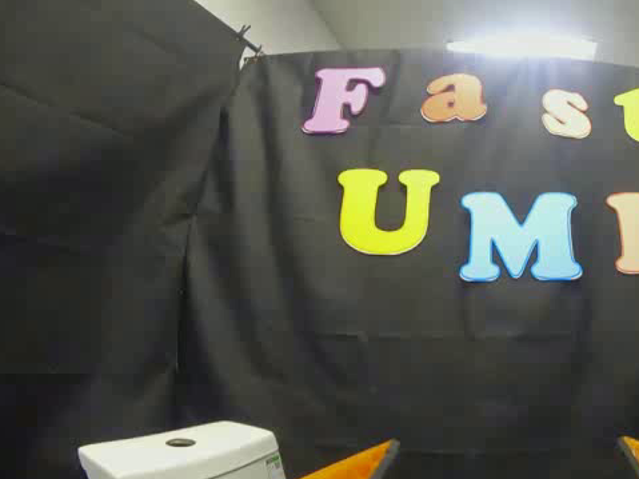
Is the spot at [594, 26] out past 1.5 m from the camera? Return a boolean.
true
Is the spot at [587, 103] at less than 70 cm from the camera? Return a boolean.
false
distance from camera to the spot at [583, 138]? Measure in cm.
121.5 cm
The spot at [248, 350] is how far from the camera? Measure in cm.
124.1 cm
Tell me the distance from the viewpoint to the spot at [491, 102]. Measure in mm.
1389 mm
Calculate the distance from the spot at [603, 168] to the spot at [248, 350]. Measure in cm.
126.0 cm
